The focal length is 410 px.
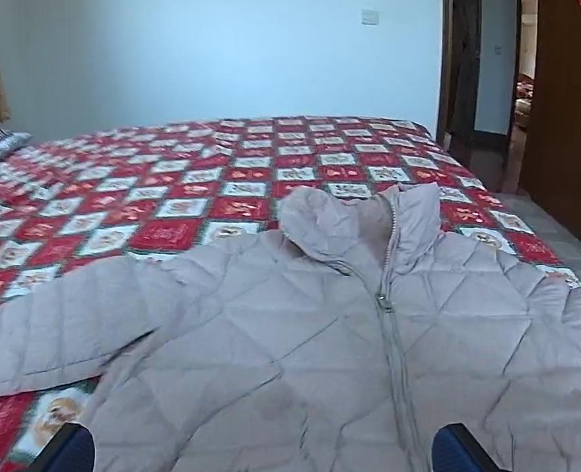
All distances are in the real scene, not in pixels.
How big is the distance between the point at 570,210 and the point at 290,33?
6.209 feet

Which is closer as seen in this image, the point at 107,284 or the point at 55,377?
the point at 55,377

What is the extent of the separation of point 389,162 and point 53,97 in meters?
2.100

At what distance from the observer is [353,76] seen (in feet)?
7.050

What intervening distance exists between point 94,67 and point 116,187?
1.667 m

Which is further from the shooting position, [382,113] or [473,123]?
[473,123]

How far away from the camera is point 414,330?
1.212ft

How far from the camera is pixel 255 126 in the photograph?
1269 mm

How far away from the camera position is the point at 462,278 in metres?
0.442

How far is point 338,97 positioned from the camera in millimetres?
2203

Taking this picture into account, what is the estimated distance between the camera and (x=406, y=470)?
0.699 feet

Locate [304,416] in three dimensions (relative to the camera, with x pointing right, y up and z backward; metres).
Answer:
(0.011, -0.125, -0.264)

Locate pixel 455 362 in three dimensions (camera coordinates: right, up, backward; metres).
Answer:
(0.148, -0.106, -0.325)

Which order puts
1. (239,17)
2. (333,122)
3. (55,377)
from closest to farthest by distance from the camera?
(55,377) < (333,122) < (239,17)

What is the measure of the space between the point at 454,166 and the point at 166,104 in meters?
1.736

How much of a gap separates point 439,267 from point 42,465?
18.08 inches

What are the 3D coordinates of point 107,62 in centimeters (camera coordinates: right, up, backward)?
(-100.1, 103.2, -199.9)

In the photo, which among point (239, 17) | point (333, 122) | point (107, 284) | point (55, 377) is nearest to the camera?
point (55, 377)

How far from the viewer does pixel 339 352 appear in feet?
1.112

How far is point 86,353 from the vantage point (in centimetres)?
32.7

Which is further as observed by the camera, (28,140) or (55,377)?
(28,140)

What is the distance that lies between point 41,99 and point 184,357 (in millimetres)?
2409

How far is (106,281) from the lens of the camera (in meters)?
0.406
